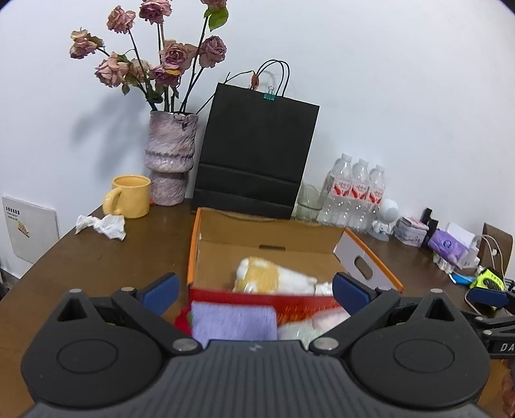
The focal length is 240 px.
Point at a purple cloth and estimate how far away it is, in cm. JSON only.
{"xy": [233, 322], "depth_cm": 24.0}
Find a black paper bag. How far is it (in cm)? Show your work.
Pixel: (254, 154)
Opposite edges: (202, 144), (304, 168)
Apparent span = sqrt((304 - 202)^2 + (168 - 144)^2) = 105 px
True span: about 25.2 cm
Depth = focal length * true span / apparent span = 240 * 25.2 / 105 = 57.6 cm
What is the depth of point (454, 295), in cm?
45.6
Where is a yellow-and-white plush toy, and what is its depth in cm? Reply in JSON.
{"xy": [274, 278], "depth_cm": 32.5}
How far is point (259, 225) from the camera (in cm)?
48.8
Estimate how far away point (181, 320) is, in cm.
23.0
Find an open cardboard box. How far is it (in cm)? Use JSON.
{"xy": [291, 240], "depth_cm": 51.4}
